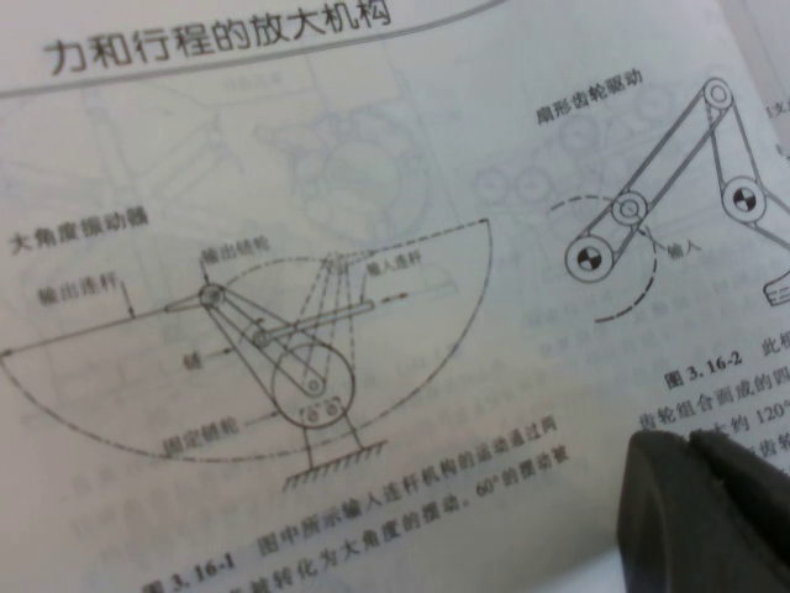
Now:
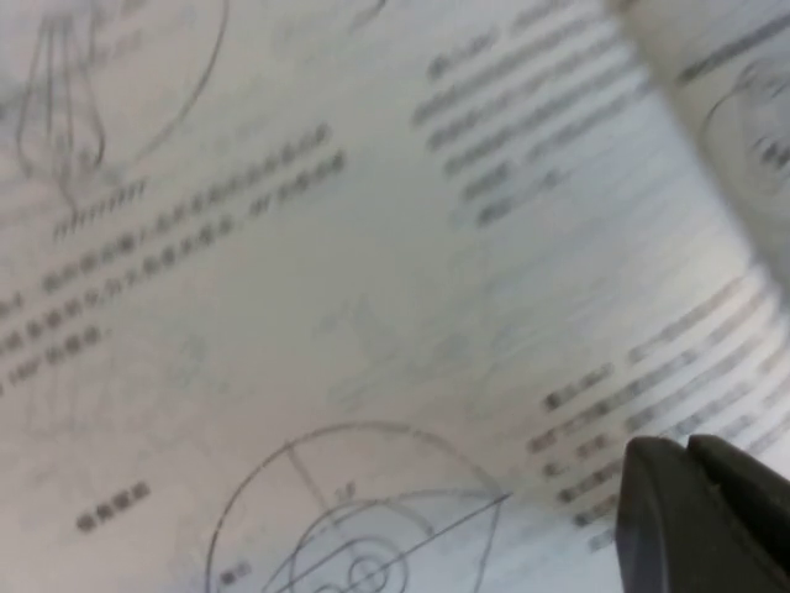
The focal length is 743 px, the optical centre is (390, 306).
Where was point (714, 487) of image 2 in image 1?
on the gripper
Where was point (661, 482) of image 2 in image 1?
on the gripper
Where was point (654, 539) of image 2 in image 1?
on the gripper
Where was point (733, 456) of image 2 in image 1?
on the gripper
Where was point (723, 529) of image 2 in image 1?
on the gripper
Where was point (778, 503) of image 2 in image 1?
on the gripper
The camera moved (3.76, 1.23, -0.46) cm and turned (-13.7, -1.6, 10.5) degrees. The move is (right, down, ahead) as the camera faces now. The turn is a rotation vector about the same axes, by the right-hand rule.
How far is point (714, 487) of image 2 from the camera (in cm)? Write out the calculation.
In image 1: it moves with the camera, so can't triangulate
Estimated depth ≈ 9.4 cm
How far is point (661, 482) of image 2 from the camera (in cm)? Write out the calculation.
In image 1: it moves with the camera, so can't triangulate
Estimated depth ≈ 9.6 cm
